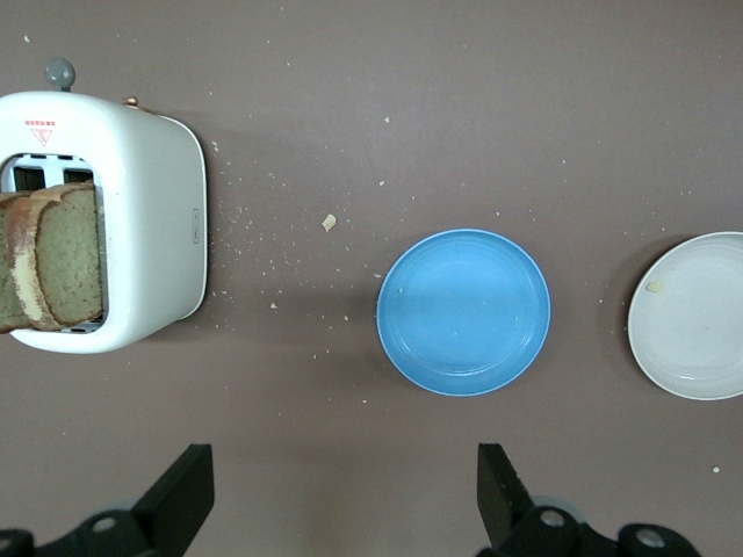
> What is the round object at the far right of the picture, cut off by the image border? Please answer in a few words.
A white plate
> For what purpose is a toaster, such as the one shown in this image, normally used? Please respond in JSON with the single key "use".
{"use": "browning slices of bread with heat"}
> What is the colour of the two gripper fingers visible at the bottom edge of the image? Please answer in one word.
Black
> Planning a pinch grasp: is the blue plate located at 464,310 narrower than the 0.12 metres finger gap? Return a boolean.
false
